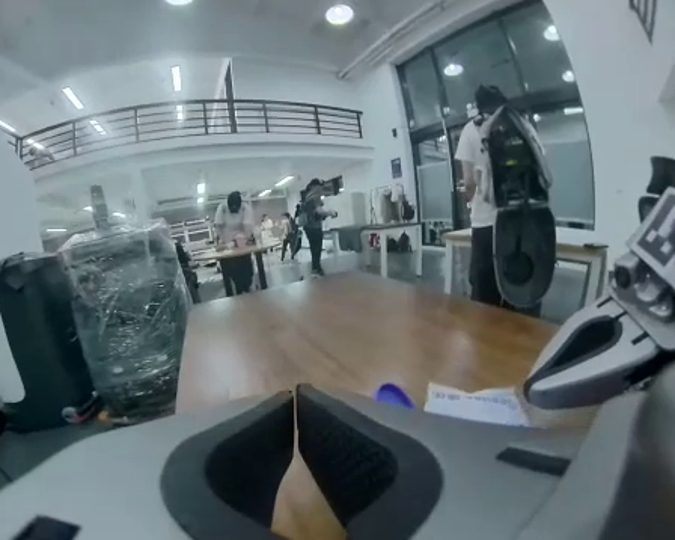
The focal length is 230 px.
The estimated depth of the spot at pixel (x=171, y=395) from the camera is 34.0in.
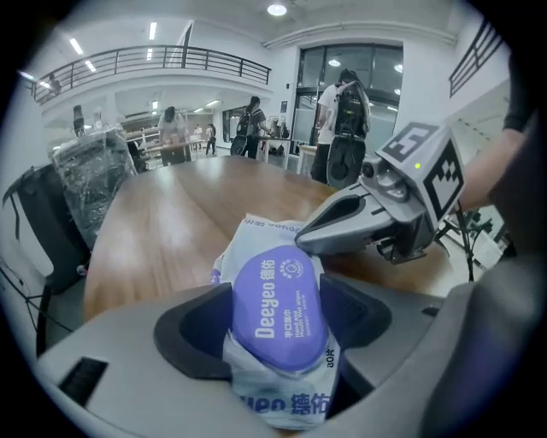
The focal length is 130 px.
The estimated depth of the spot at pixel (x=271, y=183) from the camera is 14.3in.
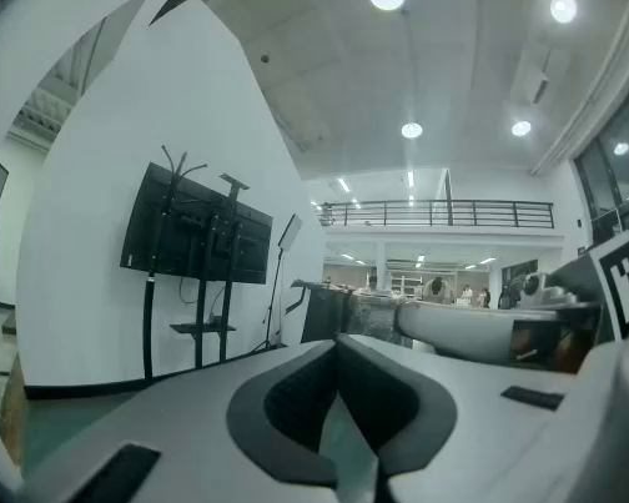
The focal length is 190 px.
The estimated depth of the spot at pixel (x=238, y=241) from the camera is 54.8in.
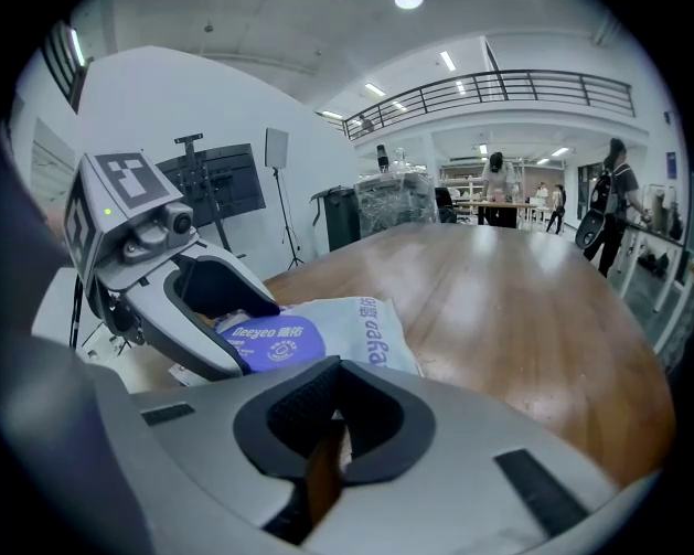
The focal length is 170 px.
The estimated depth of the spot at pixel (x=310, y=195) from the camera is 84.4in.
